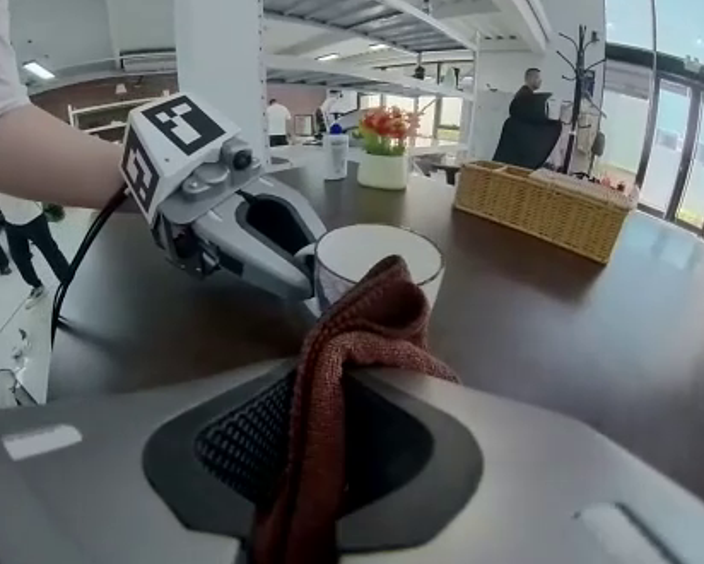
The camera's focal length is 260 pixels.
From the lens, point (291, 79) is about 45.0 in away.
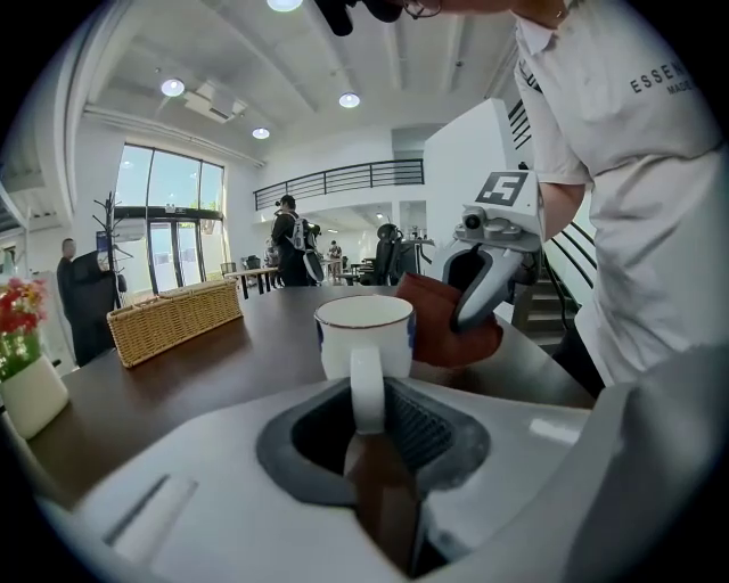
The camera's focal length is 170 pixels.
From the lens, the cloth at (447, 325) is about 5.5 in away.
